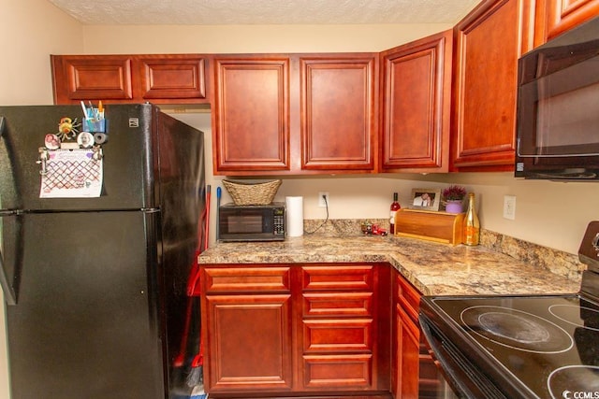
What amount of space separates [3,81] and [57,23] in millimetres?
613

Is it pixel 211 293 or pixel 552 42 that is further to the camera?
pixel 211 293

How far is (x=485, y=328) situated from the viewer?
0.84 meters

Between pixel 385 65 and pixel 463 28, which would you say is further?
pixel 385 65

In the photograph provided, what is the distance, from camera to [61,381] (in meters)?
1.42

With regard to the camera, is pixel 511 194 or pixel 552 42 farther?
pixel 511 194

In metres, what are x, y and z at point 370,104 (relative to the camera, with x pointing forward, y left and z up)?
(1.82, -0.44, 0.59)

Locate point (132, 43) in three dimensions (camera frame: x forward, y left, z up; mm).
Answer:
(2082, 1188, 1112)

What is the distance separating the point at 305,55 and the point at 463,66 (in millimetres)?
873

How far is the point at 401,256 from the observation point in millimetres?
1580

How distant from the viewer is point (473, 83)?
1.38 m

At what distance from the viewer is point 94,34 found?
81.4 inches

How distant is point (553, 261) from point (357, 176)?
1.24 m

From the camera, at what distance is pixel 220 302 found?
164 centimetres

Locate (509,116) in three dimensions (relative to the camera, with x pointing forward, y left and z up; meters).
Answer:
(1.14, -0.82, 0.32)

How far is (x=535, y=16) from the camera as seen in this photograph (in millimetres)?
1031

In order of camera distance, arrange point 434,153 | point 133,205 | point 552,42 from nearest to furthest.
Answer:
point 552,42
point 133,205
point 434,153

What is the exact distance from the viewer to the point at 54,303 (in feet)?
4.54

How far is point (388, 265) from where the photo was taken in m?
1.63

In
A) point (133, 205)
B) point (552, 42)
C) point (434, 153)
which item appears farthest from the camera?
point (434, 153)

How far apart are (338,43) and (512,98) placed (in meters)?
1.34

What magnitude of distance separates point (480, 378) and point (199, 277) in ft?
4.73

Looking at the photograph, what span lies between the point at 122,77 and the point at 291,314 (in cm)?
176
